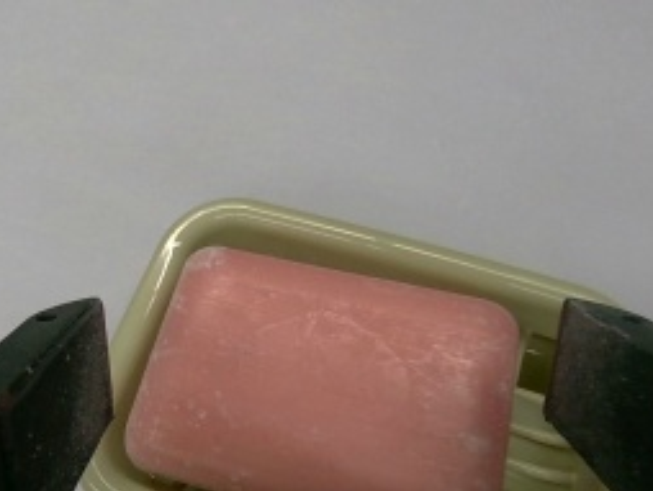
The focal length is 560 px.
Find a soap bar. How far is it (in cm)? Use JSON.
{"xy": [325, 392], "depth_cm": 11.4}
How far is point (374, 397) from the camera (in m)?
0.112
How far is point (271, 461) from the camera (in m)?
0.111
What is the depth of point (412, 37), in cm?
21.2
